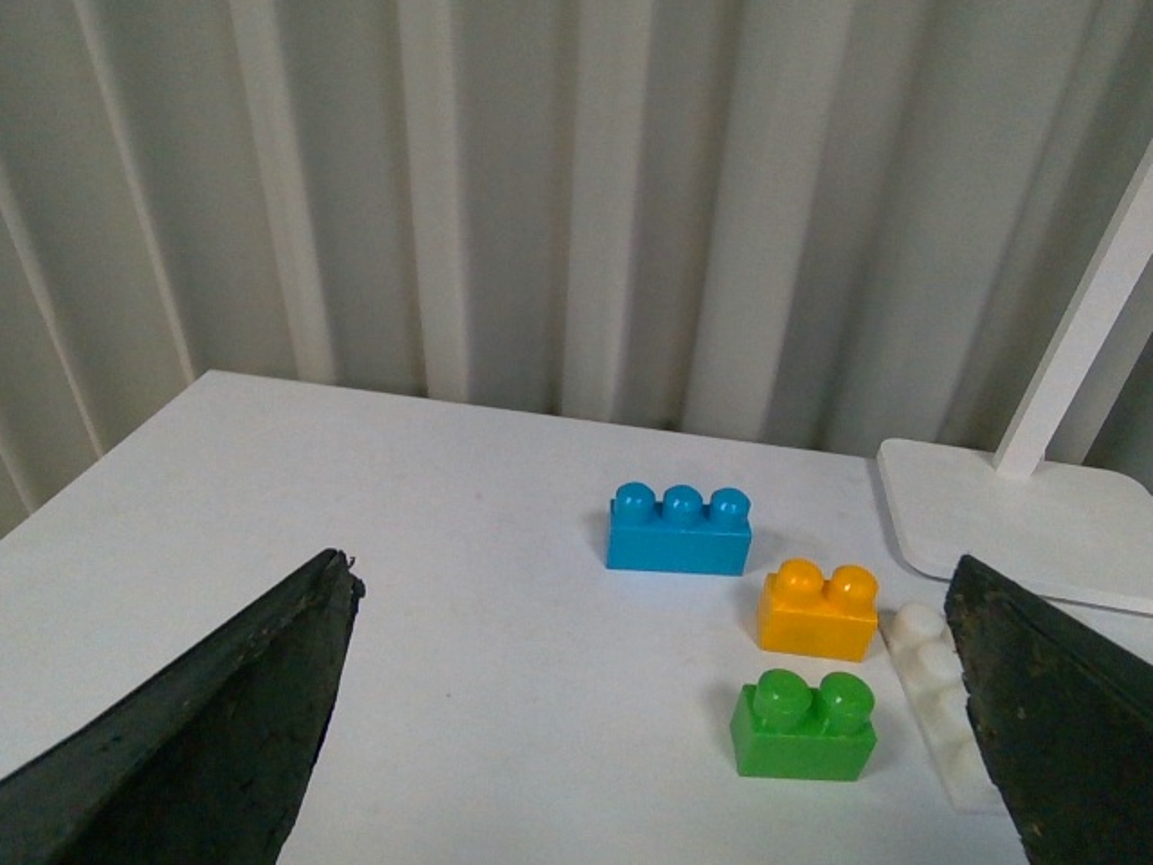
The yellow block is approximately seven centimetres in width.
